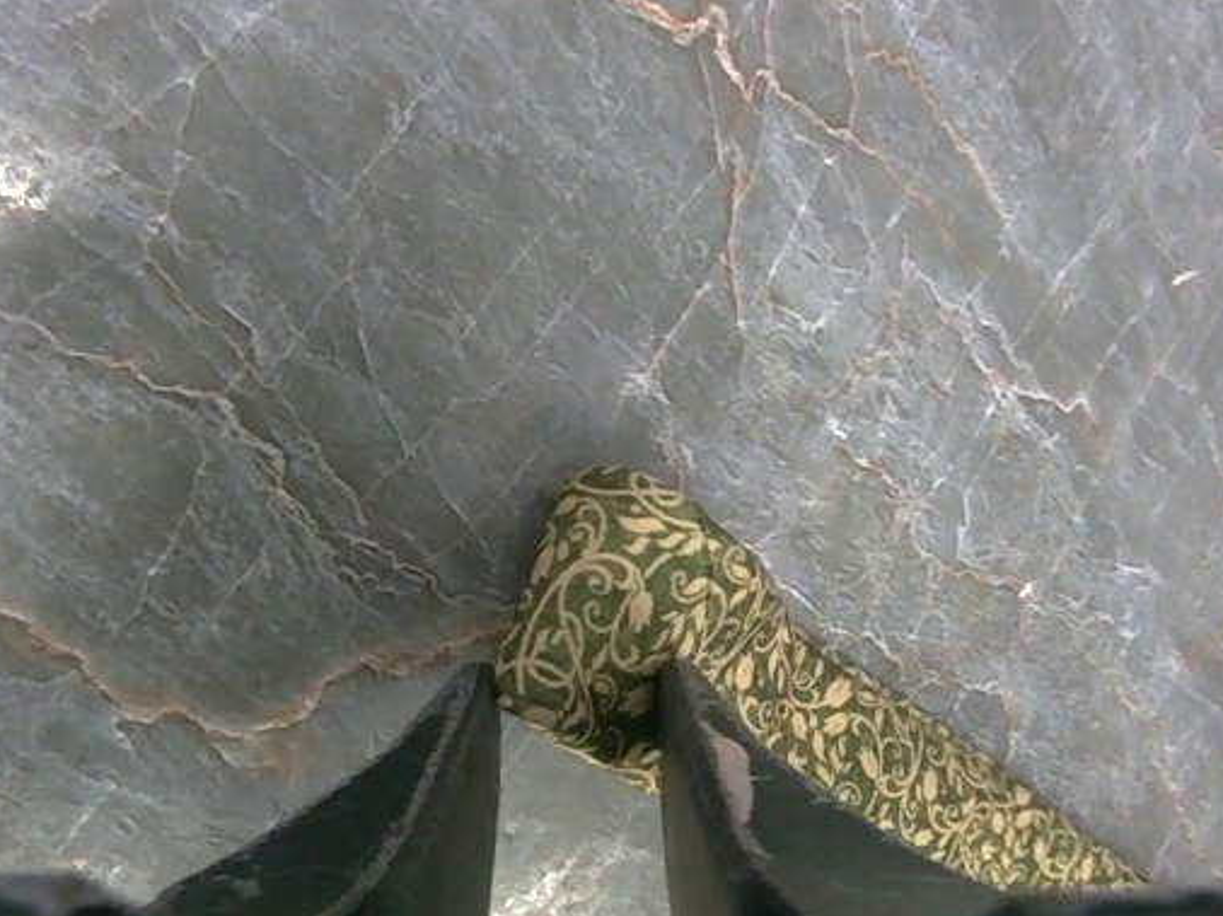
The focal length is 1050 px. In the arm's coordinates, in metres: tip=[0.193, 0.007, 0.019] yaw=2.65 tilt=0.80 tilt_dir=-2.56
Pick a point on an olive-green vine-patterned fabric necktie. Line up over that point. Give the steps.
Olive-green vine-patterned fabric necktie: pixel (646, 593)
Going straight down, the gripper lands at: (575, 689)
Gap right in the image ≈ 0.009 m
Gap up in the image ≈ 0.014 m
Image right, in the arm's axes = (cos(yaw), sin(yaw)) = (cos(2.65), sin(2.65)) = (-0.882, 0.472)
Image up, in the arm's axes = (-sin(yaw), cos(yaw)) = (-0.472, -0.882)
Move = gap right · image right + gap up · image up = 0.009 · (-0.882, 0.472) + 0.014 · (-0.472, -0.882) = (-0.015, -0.008) m
Goal = tip + move = (0.193, 0.007) + (-0.015, -0.008) = (0.178, -0.001) m
Length of the move = √((-0.015)² + (-0.008)²) = 0.017 m
Already lined up (within 0.02 m)? 0.017 < 0.02, so yes
